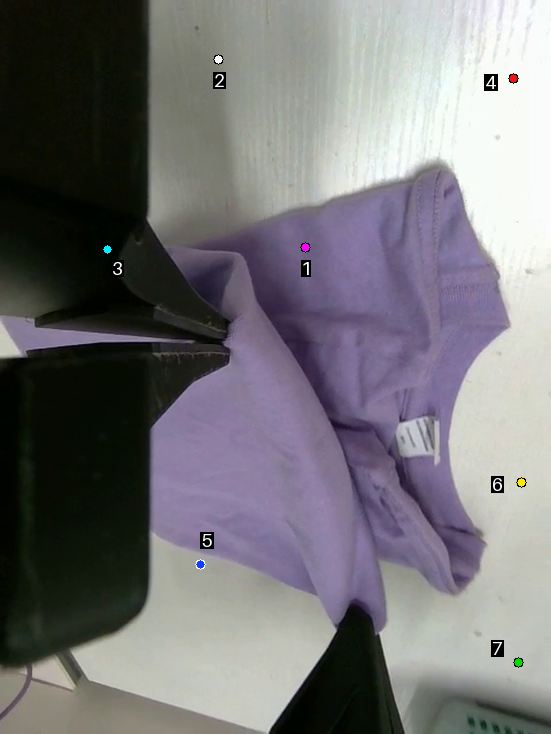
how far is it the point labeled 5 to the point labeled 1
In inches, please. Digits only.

12.4

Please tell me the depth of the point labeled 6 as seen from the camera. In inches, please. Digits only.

10.1

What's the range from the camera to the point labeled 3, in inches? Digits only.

1.7

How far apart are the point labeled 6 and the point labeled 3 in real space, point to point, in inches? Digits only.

10.9

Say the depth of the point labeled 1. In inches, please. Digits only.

8.1

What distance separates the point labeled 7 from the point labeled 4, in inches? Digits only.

16.3

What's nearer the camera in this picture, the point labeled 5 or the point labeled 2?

point labeled 2

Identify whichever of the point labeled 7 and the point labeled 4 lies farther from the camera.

point labeled 7

